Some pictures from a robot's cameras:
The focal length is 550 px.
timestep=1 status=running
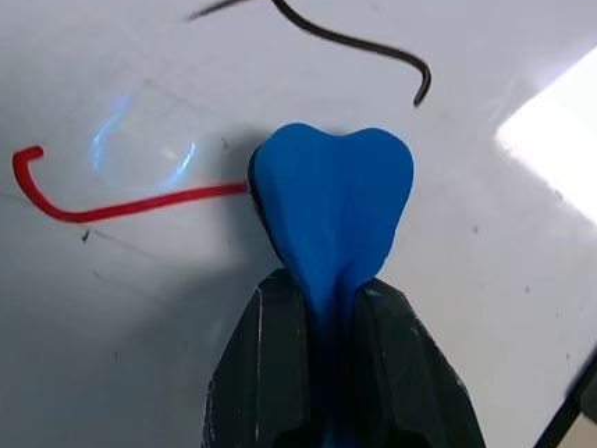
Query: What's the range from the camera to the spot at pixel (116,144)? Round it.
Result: 13 cm
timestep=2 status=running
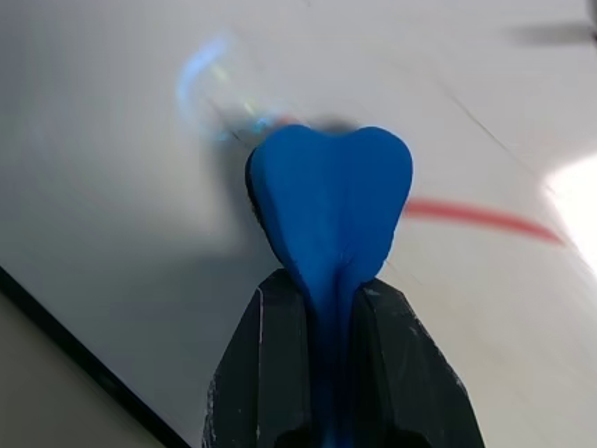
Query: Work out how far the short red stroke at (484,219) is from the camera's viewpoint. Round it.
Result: 13 cm
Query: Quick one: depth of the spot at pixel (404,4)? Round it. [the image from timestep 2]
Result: 12 cm
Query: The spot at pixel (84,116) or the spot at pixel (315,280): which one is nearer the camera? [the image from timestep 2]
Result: the spot at pixel (315,280)
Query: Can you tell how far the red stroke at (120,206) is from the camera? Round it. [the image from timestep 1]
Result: 13 cm
